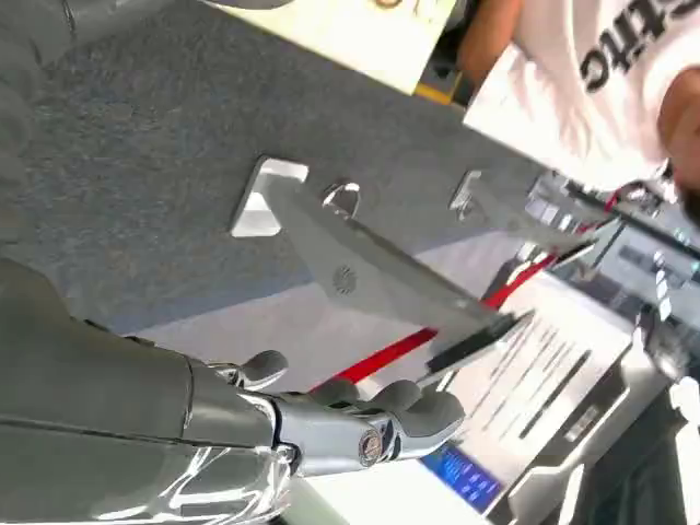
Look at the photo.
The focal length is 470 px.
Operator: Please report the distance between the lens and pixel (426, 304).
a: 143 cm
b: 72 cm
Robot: a: 143 cm
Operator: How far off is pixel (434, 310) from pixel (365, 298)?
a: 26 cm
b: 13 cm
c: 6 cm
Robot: a: 26 cm
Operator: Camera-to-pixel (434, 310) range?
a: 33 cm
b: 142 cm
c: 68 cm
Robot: b: 142 cm
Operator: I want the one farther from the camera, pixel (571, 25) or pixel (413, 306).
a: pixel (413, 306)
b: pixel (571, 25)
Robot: a: pixel (413, 306)
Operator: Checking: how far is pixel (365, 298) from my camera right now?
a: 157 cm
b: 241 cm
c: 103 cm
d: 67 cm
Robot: a: 157 cm
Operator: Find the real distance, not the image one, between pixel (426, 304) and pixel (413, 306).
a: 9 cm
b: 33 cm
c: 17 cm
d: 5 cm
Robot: d: 5 cm
